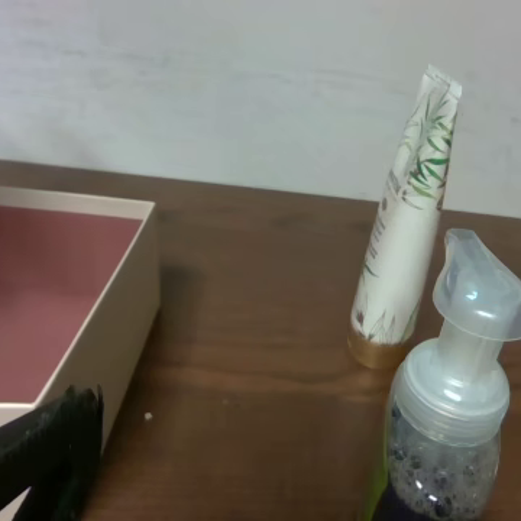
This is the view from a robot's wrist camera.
In a re-render with exponential distance fog, which would show stronger contrast, the bottle located at (449, 390) or the white leaf-printed tube?
the bottle
With +z pointing forward from the camera, does the bottle located at (449, 390) have the greater z coordinate compared with the white leaf-printed tube?
no
Of the two sideways gaps around the white leaf-printed tube, is the gap to the left border the smaller one?
no
